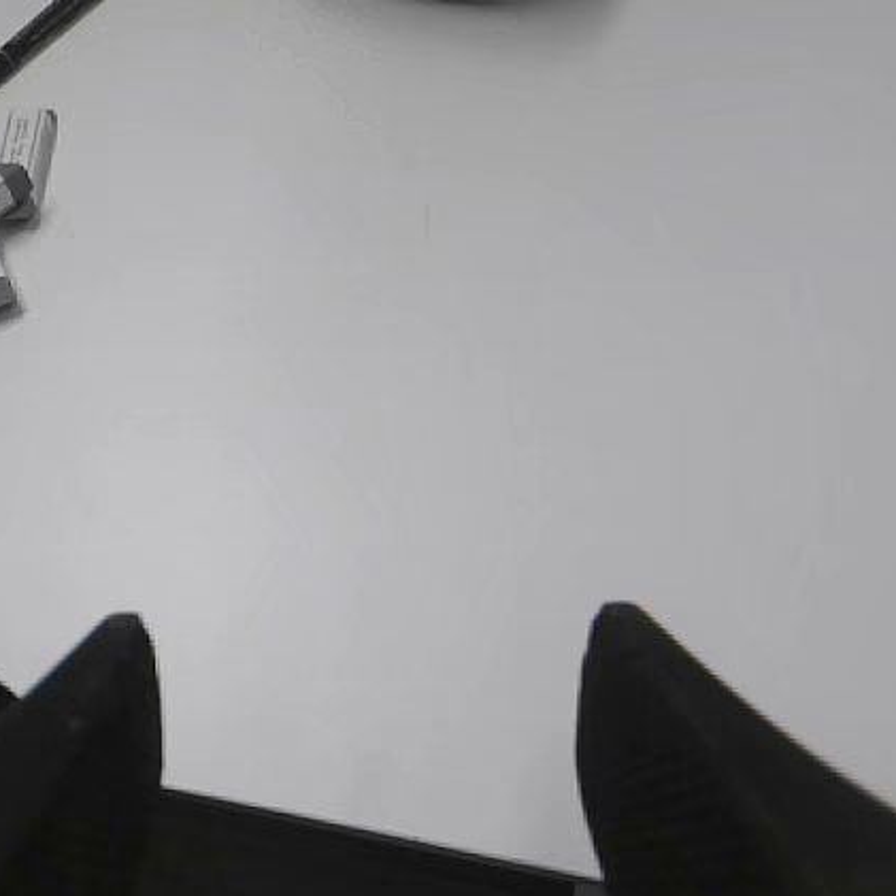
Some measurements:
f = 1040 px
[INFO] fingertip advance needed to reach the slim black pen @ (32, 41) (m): 0.401
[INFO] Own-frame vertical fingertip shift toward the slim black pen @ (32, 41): up
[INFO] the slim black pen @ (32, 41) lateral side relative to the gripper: left
